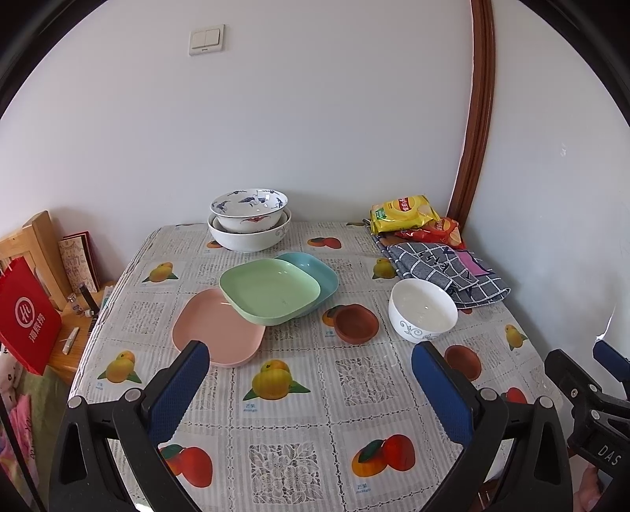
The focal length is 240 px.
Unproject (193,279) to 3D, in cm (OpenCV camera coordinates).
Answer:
(-23.7, 0.9, 45.0)

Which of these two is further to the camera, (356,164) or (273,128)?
(356,164)

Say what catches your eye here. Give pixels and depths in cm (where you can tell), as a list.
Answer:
- big white bowl (250, 236): 47.1 cm
- pink plate (214, 328): 35.6 cm
- bench (299, 412): 27.0 cm
- gray checked cloth (445, 268)
- blue-painted bowl (249, 208): 59.8 cm
- small brown dish (356, 323): 37.5 cm

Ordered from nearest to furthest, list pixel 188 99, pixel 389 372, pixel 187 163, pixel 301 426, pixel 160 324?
pixel 301 426 → pixel 389 372 → pixel 160 324 → pixel 188 99 → pixel 187 163

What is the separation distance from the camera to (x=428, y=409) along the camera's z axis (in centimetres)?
27.3

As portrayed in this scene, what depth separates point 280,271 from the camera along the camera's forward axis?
1.405 feet

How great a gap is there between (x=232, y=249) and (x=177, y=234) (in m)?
0.215

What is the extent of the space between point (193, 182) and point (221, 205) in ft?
0.440

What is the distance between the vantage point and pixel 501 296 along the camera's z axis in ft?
1.424

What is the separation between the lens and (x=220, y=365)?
0.956ft

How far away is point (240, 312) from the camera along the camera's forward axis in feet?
1.049

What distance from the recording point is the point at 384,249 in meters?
0.579

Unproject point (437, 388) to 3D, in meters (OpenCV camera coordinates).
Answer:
(0.051, 0.046, 0.080)

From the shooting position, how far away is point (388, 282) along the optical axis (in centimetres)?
49.1

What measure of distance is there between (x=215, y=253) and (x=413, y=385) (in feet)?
1.567

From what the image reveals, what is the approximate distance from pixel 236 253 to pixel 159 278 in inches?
7.21

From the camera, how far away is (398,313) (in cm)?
34.1
